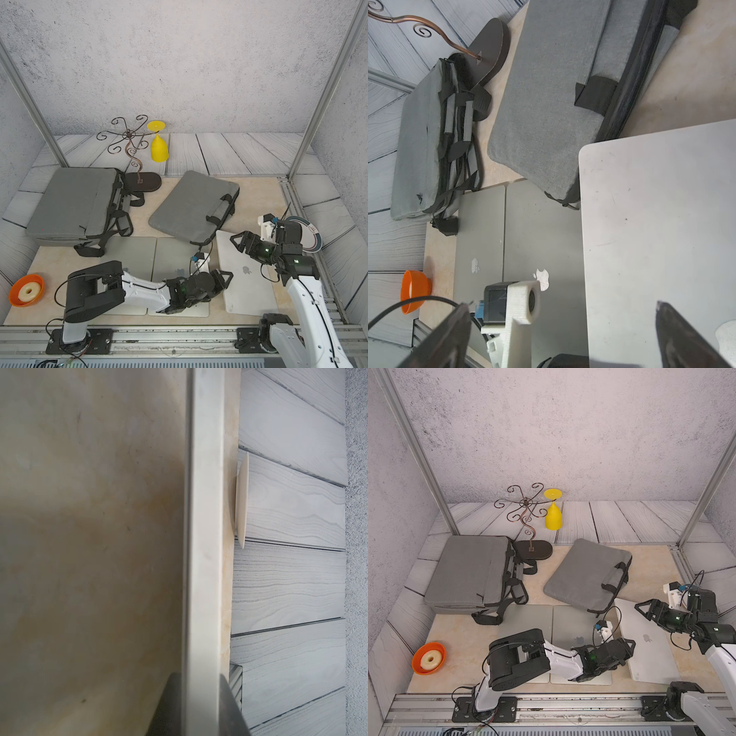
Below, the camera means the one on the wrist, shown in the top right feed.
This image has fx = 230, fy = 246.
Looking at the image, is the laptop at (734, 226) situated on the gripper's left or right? right
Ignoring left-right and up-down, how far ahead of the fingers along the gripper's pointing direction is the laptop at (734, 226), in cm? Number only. 6.0
